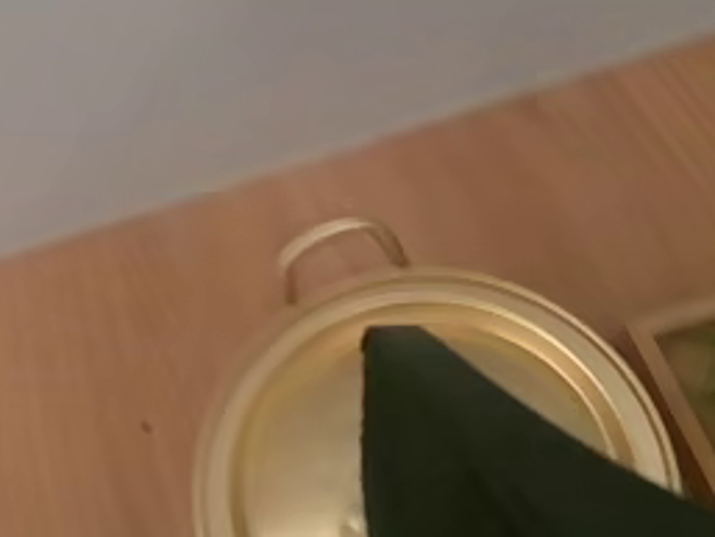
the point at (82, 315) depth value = 54.3 centimetres.
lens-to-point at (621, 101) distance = 57.7 centimetres.
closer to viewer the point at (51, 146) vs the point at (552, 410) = The point at (552, 410).
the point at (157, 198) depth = 56.3 centimetres.
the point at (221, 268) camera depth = 55.0 centimetres.
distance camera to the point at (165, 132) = 52.0 centimetres.
